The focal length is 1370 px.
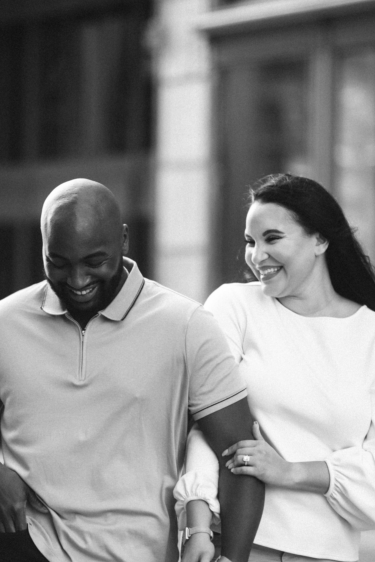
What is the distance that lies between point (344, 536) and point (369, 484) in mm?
169

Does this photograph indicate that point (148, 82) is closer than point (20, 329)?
No

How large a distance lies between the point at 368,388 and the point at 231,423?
454mm

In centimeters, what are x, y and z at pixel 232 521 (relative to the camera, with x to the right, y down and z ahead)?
(11, 56, 317)

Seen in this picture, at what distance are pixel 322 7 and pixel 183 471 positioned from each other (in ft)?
24.0

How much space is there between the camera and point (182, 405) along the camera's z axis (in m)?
3.23

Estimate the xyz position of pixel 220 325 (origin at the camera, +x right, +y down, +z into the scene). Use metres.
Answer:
(0.08, 0.11, 3.49)

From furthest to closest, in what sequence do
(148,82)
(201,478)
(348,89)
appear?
(148,82), (348,89), (201,478)

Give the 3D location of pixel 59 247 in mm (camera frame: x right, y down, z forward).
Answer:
(-284, -74, 3038)

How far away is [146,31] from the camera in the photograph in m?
12.5

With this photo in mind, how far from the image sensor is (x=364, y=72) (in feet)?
33.5

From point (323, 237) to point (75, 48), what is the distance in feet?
33.8

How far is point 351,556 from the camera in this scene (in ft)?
11.3

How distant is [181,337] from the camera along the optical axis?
319 centimetres

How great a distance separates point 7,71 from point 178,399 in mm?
11510

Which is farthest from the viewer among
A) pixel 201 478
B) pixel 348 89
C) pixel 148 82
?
pixel 148 82

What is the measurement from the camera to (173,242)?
11.2m

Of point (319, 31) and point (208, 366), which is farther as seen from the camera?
point (319, 31)

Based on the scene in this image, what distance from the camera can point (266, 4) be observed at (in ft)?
34.8

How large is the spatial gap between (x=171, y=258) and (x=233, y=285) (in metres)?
7.63

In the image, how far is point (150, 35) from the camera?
37.5 ft

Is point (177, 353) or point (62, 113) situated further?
point (62, 113)

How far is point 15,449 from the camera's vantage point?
3.21 metres
